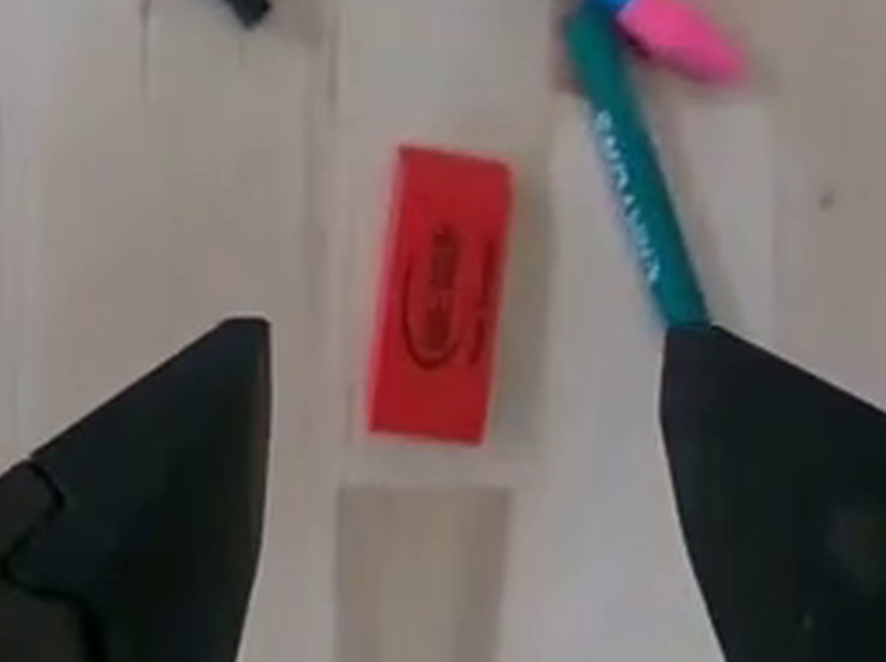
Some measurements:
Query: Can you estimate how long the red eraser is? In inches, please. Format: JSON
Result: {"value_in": 1.9}
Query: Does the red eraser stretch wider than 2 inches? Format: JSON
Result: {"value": false}
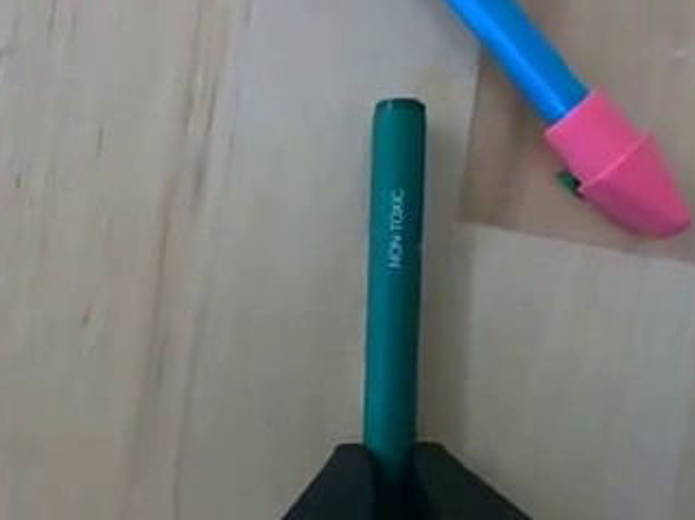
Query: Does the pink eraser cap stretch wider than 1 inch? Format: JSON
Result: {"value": false}
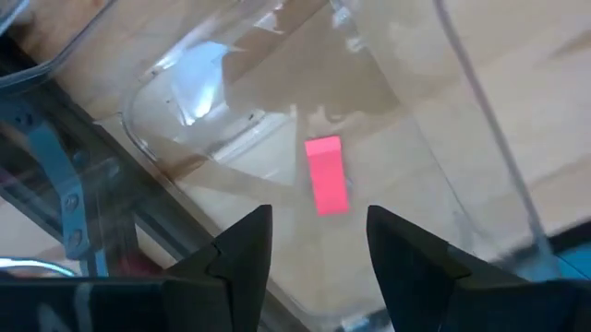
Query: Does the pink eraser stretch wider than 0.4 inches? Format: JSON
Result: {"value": true}
